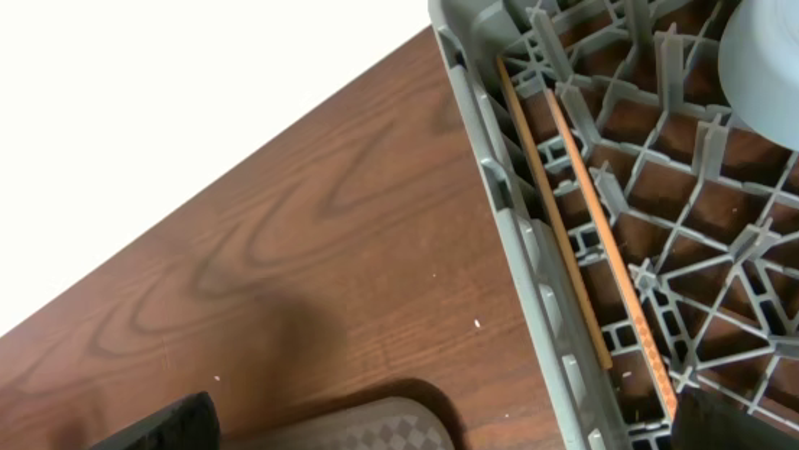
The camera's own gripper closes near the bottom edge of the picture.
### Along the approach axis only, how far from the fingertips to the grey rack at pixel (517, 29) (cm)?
31.2 cm.

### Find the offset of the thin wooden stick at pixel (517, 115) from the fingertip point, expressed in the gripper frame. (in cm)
Right: 5.9 cm, then up: 2.4 cm, then forward: 28.3 cm.

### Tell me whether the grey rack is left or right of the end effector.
Right.

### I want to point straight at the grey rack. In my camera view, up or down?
Up.

